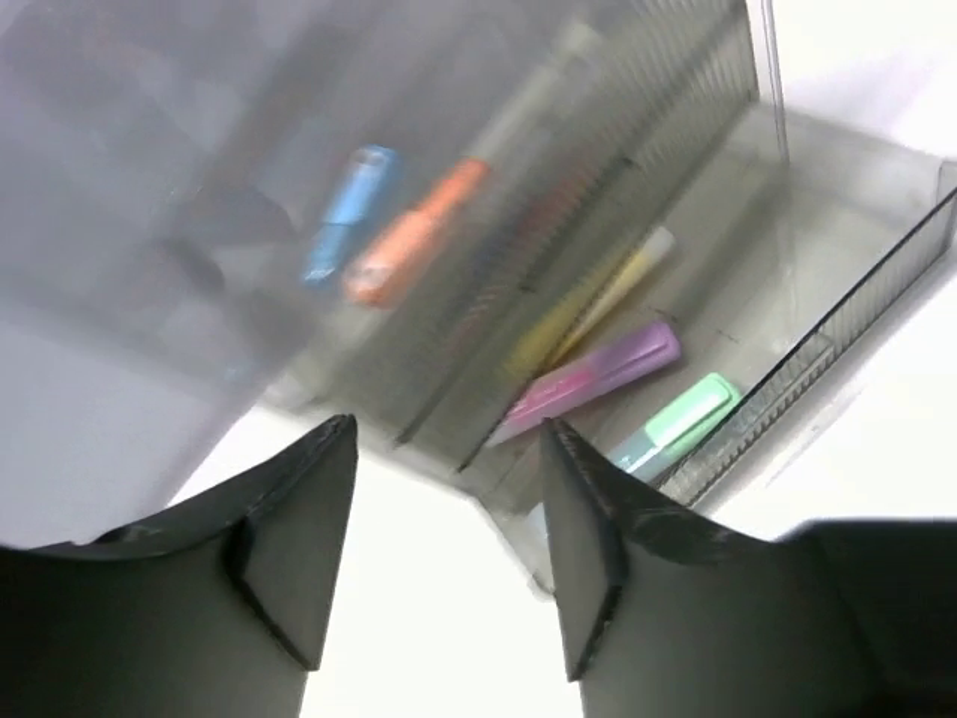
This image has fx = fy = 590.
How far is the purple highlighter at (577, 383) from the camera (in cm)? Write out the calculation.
Real span ≈ 2.3 cm
Edge pixels: (568, 363), (586, 401)
Apparent span = sqrt((586 - 568)^2 + (401 - 363)^2) = 42 px
Depth = focal length * real span / apparent span = 590 * 2.3 / 42 = 32.3 cm
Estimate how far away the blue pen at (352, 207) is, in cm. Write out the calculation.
Real span ≈ 8.1 cm
Edge pixels: (313, 286), (382, 148)
Apparent span = sqrt((382 - 313)^2 + (286 - 148)^2) = 154 px
Depth = focal length * real span / apparent span = 590 * 8.1 / 154 = 31.0 cm
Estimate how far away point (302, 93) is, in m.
0.328
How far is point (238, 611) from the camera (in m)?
0.074
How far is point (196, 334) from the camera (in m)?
0.446
